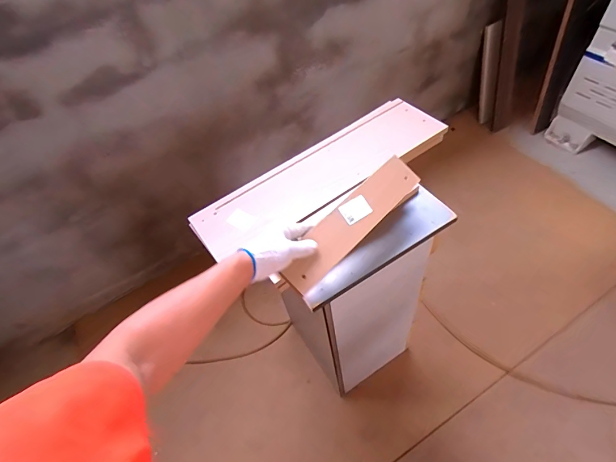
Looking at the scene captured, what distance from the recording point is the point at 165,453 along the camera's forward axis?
126.3cm

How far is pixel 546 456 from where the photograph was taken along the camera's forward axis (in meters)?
1.245

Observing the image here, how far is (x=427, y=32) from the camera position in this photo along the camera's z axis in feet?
5.368

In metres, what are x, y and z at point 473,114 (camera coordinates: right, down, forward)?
(0.998, -0.700, 2.176)

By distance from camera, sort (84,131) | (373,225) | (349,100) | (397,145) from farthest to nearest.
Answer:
(349,100) → (84,131) → (397,145) → (373,225)

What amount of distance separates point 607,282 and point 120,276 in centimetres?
213.1

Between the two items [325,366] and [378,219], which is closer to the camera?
[378,219]

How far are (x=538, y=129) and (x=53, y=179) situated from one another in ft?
7.930

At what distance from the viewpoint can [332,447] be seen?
51.42 inches

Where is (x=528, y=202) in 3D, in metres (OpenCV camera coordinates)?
(1.112, -0.141, 1.814)

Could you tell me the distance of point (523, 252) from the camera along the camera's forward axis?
170.3 cm

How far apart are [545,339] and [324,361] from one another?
2.950ft

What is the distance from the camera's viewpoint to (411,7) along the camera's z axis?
146.5 cm

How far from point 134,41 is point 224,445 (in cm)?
135.6

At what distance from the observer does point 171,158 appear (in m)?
1.374

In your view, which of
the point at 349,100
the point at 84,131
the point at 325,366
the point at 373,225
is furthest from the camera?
the point at 349,100

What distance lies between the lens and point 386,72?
163.4 centimetres

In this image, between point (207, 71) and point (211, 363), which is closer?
point (207, 71)

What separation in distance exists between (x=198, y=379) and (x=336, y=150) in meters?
1.082

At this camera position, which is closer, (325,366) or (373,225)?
(373,225)

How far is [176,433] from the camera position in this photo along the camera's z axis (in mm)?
1308

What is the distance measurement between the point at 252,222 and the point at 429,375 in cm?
94.8

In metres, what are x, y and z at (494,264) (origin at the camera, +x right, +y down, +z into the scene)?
(0.900, 0.162, 1.736)
